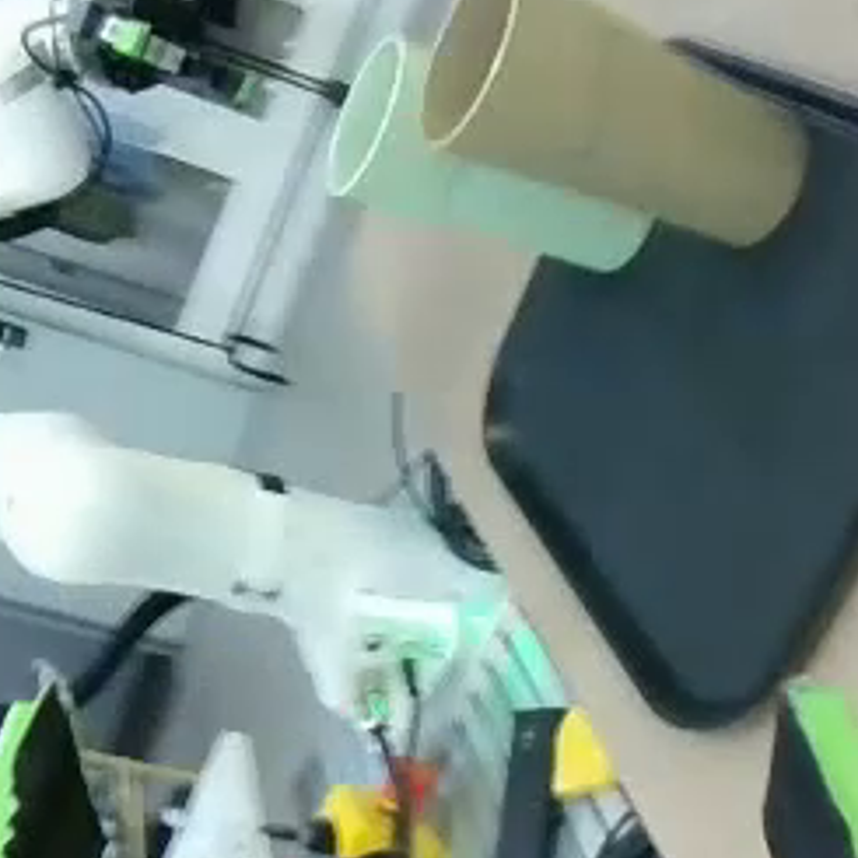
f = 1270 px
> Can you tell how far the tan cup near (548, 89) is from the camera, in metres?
0.486 metres, roughly.
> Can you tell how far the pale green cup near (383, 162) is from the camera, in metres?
0.600 metres, roughly.
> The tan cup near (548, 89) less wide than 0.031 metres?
nope
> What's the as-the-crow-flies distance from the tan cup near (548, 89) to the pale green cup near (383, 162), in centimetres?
Estimated: 13.2 centimetres.
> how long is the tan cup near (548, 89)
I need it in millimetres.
Roughly 168 millimetres at its longest.
